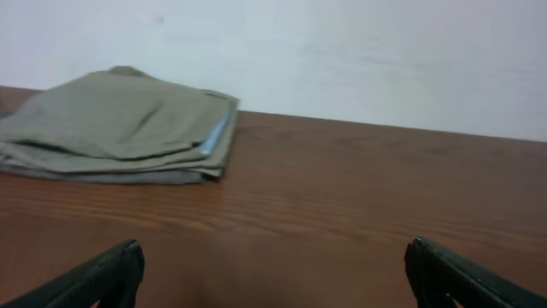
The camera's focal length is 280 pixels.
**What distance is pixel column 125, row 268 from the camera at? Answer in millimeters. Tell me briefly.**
Estimated at 83 mm.

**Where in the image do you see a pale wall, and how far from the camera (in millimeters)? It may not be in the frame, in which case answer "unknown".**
column 343, row 51, 546 mm

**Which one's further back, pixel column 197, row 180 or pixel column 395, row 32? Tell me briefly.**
Pixel column 395, row 32, I'd say.

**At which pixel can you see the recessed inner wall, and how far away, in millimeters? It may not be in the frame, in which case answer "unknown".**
unknown

